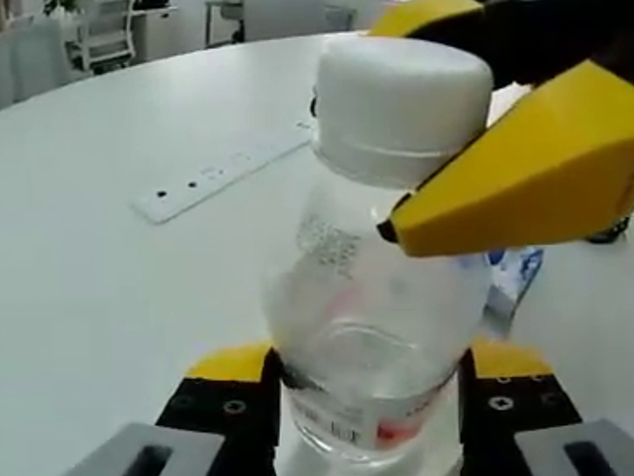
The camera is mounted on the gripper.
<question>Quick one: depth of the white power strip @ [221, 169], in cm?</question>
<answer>37.5 centimeters, roughly.</answer>
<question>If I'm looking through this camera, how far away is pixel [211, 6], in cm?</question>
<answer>I'd estimate 249.3 centimeters.</answer>
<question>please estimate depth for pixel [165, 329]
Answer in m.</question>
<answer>Maybe 0.214 meters.</answer>
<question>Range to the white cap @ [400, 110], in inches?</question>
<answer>Estimated at 2.0 inches.</answer>
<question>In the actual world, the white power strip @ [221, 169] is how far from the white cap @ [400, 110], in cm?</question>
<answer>Close to 34.7 centimeters.</answer>
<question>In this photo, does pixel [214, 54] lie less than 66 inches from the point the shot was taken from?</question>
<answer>yep</answer>
